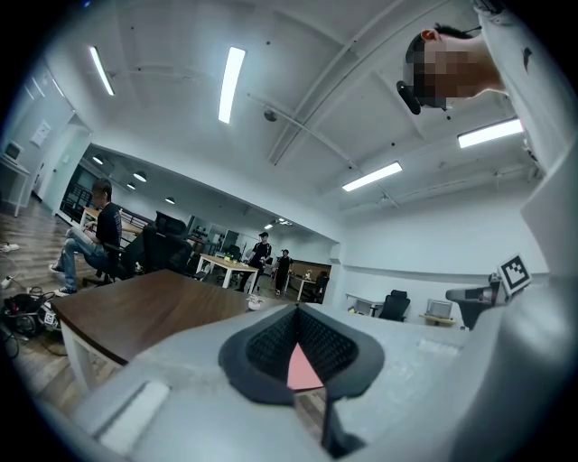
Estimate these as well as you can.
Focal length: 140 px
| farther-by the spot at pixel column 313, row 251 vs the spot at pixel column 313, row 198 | 155 cm |
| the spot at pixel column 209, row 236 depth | 480 cm |
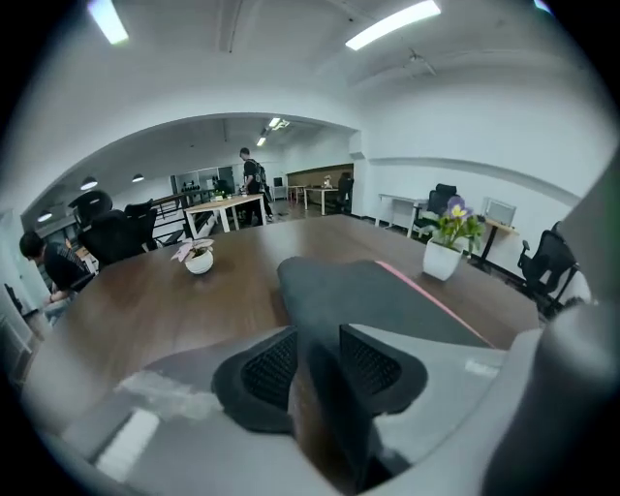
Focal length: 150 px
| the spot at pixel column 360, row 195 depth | 324 cm |
